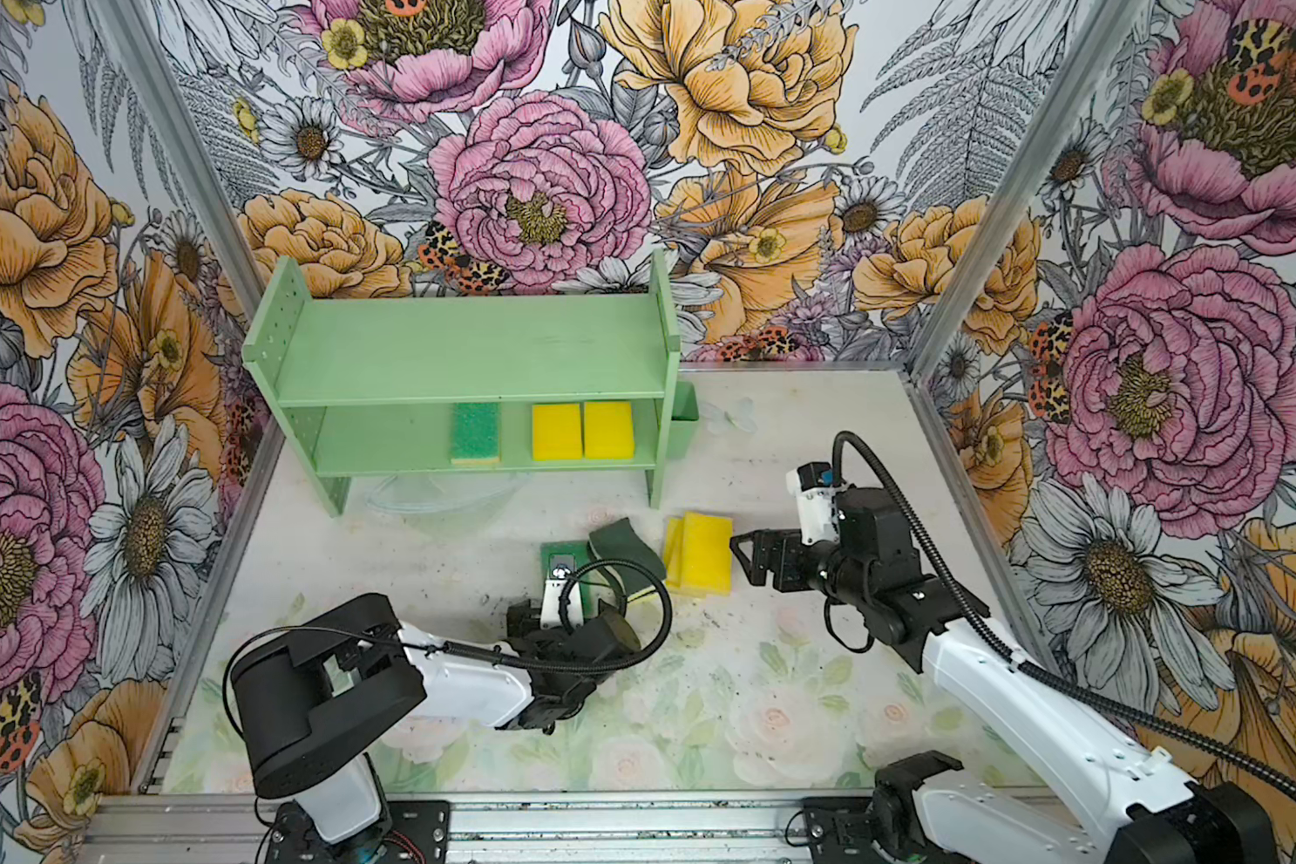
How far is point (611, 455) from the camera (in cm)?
94.3
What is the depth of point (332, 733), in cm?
44.5
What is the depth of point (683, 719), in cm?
83.8
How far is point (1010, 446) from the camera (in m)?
1.04
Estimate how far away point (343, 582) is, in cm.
96.5
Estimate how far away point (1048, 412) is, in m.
0.95
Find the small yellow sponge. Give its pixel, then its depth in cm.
(556, 428), 95.1 cm
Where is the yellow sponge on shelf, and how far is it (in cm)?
(608, 425), 95.6 cm
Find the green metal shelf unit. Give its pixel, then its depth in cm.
(350, 408), 101.3 cm
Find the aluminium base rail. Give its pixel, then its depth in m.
(672, 848), 0.746 m
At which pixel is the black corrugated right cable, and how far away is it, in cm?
(1045, 681), 50.5 cm
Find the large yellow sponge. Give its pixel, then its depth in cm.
(698, 564), 91.6 cm
